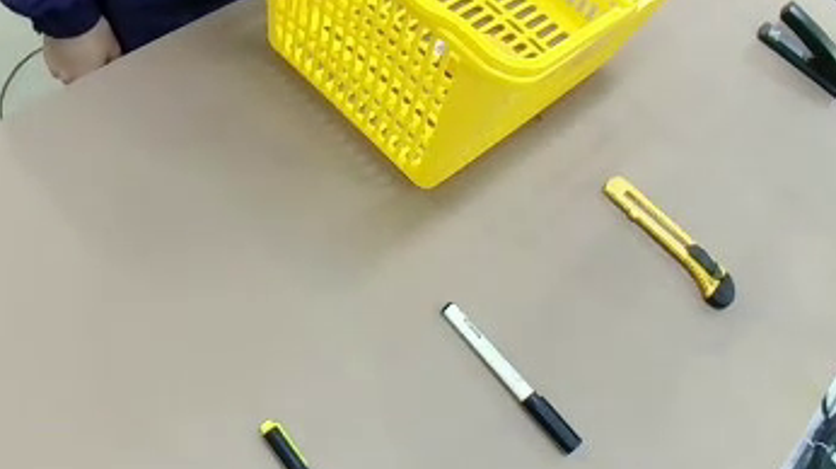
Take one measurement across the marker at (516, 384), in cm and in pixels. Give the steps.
Real size ~ 13.9 cm
Edge pixels: (445, 305), (576, 451)
Apparent size = sqrt((576 - 445)**2 + (451 - 305)**2) = 196 px
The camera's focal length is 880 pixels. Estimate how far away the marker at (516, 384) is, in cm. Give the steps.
Depth = focal length * real size / apparent size = 880 * 13.9 / 196 = 62.4 cm
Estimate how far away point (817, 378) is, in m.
0.657
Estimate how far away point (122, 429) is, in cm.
53.6
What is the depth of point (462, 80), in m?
0.526
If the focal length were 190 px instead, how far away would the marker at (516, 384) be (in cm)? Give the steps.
Depth = focal length * real size / apparent size = 190 * 13.9 / 196 = 13.5 cm
